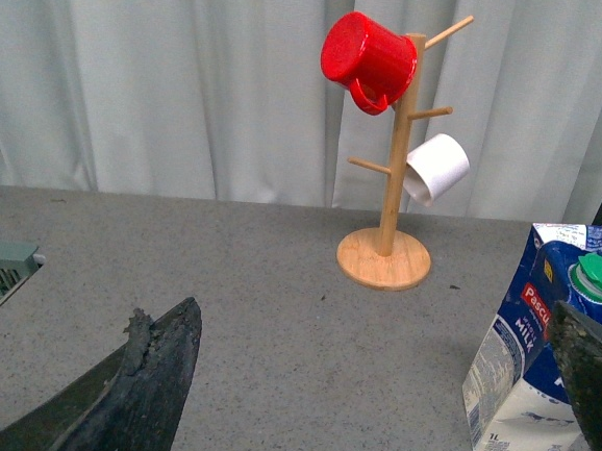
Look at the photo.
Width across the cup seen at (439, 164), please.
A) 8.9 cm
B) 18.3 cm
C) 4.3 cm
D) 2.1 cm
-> A) 8.9 cm
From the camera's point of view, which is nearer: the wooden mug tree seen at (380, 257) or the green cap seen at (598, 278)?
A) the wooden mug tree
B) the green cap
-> B) the green cap
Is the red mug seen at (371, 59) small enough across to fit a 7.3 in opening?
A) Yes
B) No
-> A) Yes
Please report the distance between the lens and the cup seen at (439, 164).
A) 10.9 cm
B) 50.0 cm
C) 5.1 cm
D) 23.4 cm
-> B) 50.0 cm
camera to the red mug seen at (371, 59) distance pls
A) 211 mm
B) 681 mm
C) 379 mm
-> C) 379 mm
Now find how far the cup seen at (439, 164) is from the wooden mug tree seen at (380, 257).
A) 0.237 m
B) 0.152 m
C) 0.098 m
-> B) 0.152 m
